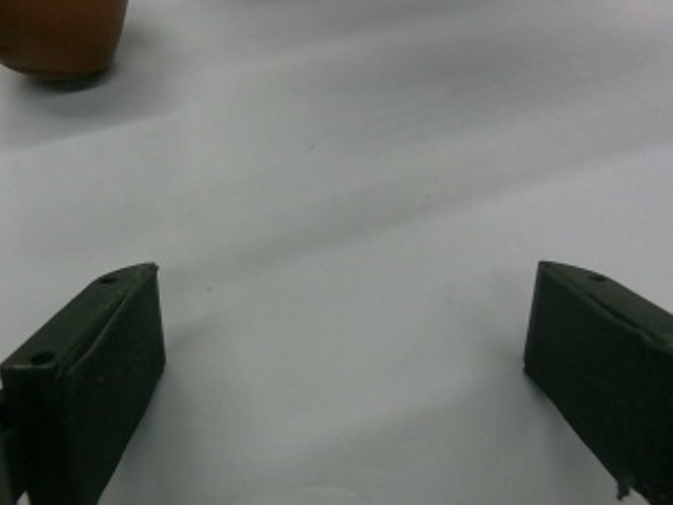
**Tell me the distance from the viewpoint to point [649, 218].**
13.5 cm

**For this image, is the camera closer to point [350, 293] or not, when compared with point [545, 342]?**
no

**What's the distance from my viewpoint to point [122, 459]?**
9.2 cm

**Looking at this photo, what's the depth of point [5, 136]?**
13.6 cm

